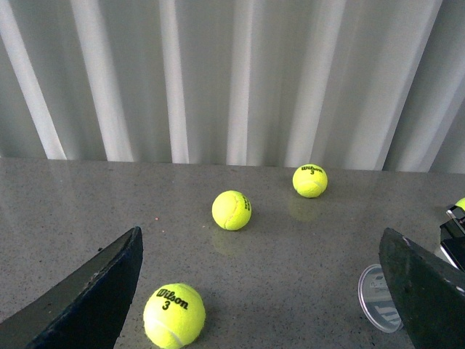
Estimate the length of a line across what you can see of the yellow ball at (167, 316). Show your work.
Physical size: about 6.7 cm
Opposite edges: (143, 316), (205, 316)
Size in pixels = 205 - 143 = 62 px
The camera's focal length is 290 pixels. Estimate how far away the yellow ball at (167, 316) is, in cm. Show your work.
Distance from the camera = focal length * physical size / size in pixels = 290 * 6.7 / 62 = 31.3 cm
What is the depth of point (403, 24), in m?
0.544
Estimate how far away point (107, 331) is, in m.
0.078
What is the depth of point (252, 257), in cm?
45.7
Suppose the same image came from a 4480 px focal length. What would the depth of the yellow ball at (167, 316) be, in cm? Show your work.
Distance from the camera = focal length * physical size / size in pixels = 4480 * 6.7 / 62 = 484.1 cm
